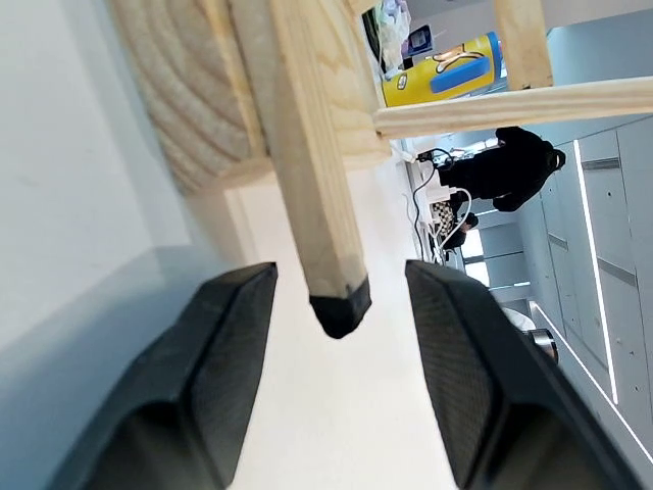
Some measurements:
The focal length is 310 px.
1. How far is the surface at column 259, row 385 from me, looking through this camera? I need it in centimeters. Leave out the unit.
9
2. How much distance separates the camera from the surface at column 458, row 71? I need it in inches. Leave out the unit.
21
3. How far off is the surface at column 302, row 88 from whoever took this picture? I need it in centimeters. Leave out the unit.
7
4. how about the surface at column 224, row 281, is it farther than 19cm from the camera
no
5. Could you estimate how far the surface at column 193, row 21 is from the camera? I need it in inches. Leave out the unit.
3
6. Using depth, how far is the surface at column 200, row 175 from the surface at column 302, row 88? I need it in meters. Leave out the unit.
0.03
